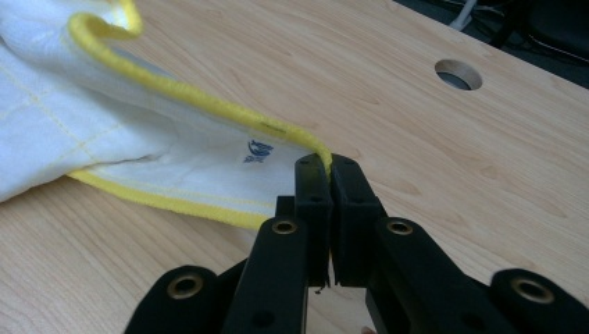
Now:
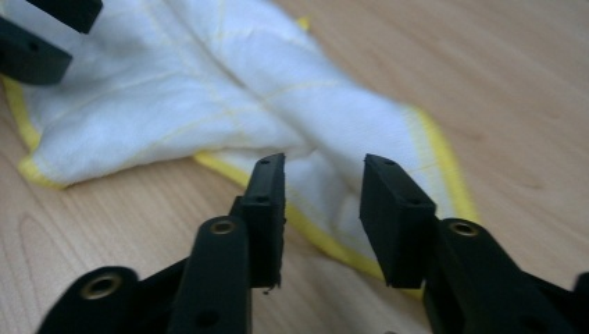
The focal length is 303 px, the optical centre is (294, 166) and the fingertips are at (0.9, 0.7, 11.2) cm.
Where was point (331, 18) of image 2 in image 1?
[199, 47]
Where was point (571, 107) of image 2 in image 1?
[390, 95]
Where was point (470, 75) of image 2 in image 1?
[313, 80]
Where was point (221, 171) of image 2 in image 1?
[103, 187]
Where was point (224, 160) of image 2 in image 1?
[101, 177]
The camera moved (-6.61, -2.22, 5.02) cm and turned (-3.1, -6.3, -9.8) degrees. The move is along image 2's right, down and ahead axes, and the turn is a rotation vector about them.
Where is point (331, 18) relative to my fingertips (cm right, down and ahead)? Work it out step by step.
In image 1: (199, 47)
Lens distortion: small
Without the rotation = (199, 47) rotated by (3.1, 6.3, 9.8) degrees = (255, 19)
Disparity in x = 255 − 331 = -76 px
Pixels from centre = 255 − 294 = -39 px
Depth = (focal length × move right − pixels from centre × move ahead) / disparity = (303 × (-6.61) − (-39) × 5.02) / (-76) = (-2002.83 − (-195.78)) / (-76) = -1807.05 / (-76) = 23.8 cm
Right of the camera = (x − centre x) × depth / focal length = (331 − 294) × 23.8 / 303 = 2.9 cm
Down from the camera = (y − centre y) × depth / focal length = (18 − 166) × 23.8 / 303 = -11.6 cm
Offset = (right, down, depth) − fingertips = (2.9, -11.6, 23.8) − (0.9, 0.7, 11.2) = (2.0, -12.3, 12.6) cm
If I closed now, would that point be between the fingertips? no
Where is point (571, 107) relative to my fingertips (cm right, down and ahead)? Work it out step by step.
In image 1: (390, 95)
Lens distortion: small
Without the rotation = (390, 95) rotated by (3.1, 6.3, 9.8) degrees = (443, 95)
Disparity in x = 443 − 571 = -128 px
Pixels from centre = 443 − 294 = 149 px
Depth = (focal length × move right − pixels from centre × move ahead) / disparity = (303 × (-6.61) − 149 × 5.02) / (-128) = (-2002.83 − 747.98) / (-128) = -2750.81 / (-128) = 21.5 cm
Right of the camera ≈ 19.9 cm
Down from the camera ≈ -4.2 cm
Offset = (right, down, depth) − fingertips = (19.9, -4.2, 21.5) − (0.9, 0.7, 11.2) = (19.0, -4.9, 10.3) cm
If I closed now, would that point be between the fingertips? no
